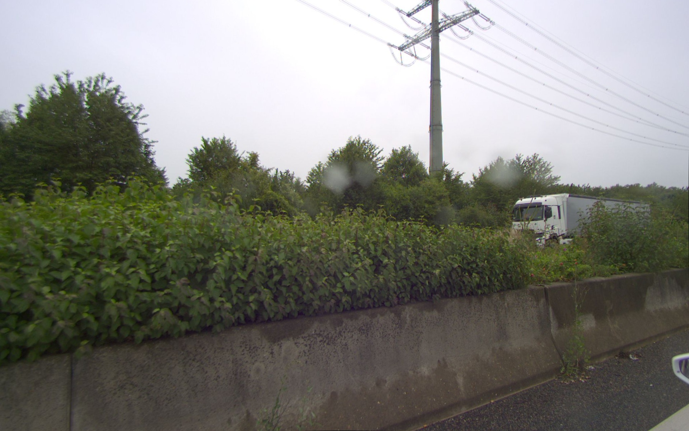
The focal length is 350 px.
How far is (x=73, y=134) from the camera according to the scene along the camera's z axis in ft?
72.3

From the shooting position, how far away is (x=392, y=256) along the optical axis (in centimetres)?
298

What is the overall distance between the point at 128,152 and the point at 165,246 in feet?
85.3

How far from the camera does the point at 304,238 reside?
114 inches

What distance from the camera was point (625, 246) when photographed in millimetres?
5345

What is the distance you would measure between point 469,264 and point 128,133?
26109 millimetres

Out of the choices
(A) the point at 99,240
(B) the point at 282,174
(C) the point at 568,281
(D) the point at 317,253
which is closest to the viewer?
(A) the point at 99,240

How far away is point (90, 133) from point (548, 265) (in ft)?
89.6

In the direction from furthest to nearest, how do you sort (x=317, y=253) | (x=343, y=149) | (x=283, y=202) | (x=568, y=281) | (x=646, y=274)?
(x=343, y=149) → (x=283, y=202) → (x=646, y=274) → (x=568, y=281) → (x=317, y=253)

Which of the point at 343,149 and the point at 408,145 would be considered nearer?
the point at 343,149

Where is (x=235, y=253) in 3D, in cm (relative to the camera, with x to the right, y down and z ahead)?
(-78, 24, 247)

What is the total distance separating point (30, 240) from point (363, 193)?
89.0ft

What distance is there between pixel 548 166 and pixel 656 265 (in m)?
38.6

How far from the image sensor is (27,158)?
70.2 feet

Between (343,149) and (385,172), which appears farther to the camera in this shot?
(385,172)

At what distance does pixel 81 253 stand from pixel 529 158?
43.0 metres

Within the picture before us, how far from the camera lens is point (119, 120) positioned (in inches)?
890

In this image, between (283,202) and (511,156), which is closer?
(283,202)

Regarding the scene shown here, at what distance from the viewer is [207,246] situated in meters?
2.15

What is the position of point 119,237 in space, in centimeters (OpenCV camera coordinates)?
(-130, 11, 201)

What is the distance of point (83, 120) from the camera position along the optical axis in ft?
75.6

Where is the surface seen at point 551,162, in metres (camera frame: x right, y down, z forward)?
(22.95, -5.97, 39.68)

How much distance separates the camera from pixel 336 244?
2880 mm
